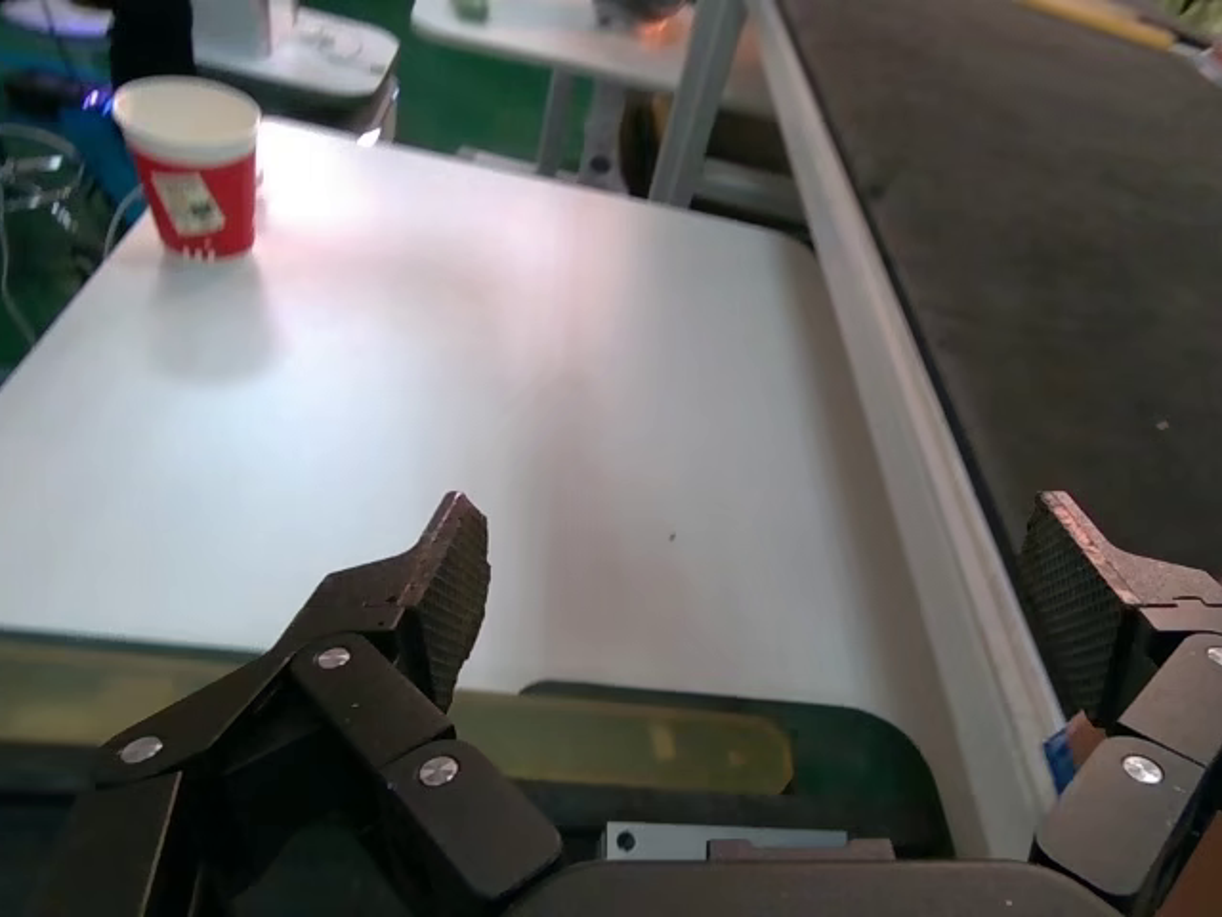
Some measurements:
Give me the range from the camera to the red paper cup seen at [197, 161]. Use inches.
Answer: Roughly 21.5 inches.
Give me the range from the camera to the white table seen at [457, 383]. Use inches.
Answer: Roughly 23.0 inches.
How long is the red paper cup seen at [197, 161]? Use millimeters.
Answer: Roughly 123 millimeters at its longest.
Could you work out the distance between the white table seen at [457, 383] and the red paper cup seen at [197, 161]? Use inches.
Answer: I get 8.6 inches.
